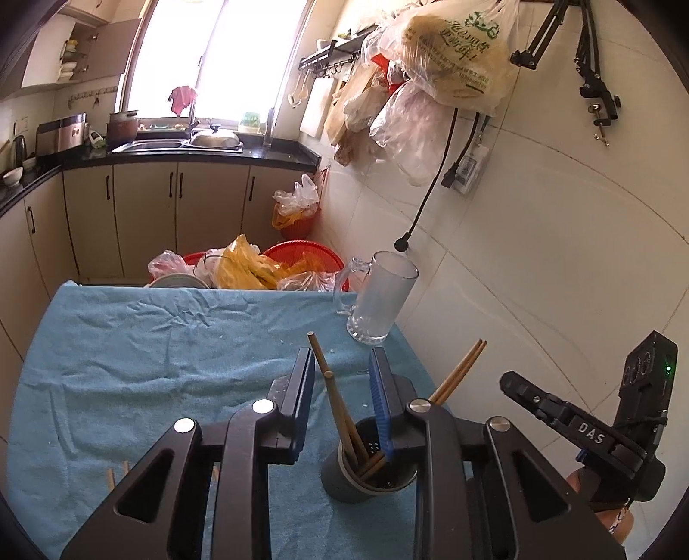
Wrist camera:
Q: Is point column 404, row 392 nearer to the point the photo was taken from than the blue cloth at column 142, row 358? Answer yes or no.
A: yes
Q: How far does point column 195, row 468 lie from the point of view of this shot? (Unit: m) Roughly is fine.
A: 0.06
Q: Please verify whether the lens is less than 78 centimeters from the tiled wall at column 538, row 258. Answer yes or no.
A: yes
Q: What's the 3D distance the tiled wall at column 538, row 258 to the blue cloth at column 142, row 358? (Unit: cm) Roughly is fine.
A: 64
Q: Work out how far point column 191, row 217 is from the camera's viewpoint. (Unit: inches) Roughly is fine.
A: 46
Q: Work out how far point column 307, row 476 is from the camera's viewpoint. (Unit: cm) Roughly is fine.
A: 25
